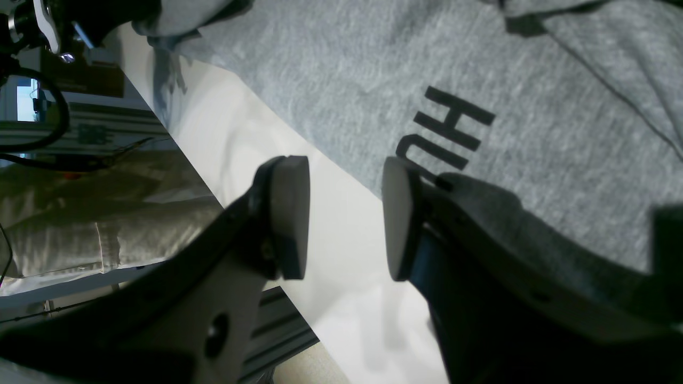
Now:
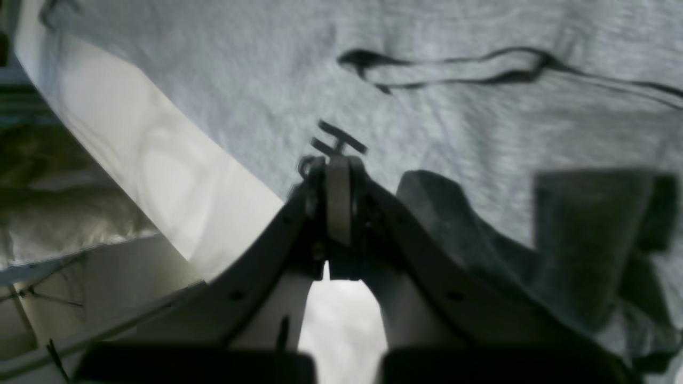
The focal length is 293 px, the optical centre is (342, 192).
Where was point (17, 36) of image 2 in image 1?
[144, 66]
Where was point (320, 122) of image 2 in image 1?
[428, 91]
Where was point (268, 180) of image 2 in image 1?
[359, 169]
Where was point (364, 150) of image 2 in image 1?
[490, 119]
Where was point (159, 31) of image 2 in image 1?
[253, 32]
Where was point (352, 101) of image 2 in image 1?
[474, 56]
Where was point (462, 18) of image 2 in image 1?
out of view
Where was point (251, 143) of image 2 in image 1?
[339, 130]
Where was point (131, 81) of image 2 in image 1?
[226, 86]
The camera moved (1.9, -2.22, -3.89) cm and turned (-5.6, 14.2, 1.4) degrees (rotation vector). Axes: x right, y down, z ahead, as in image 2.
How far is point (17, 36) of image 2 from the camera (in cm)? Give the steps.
Same point in image 1: (144, 66)
Lens distortion: too large to triangulate
Estimated depth ≈ 41.4 cm
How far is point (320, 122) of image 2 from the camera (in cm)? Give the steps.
Same point in image 1: (428, 91)
Lens distortion: small
Without the rotation = (428, 91) rotated by (5.6, -14.2, -1.4) degrees = (352, 61)
Parallax in y = 61 - 122 = -61 px
Pixels from centre = 61 - 192 = -131 px
Depth = (focal length · move down - pixels from centre · move ahead) / parallax = (293 · (-2.22) - (-131) · (-3.89)) / (-61) = (-650.46 - 509.59) / (-61) = -1160.05 / (-61) = 19.0 cm
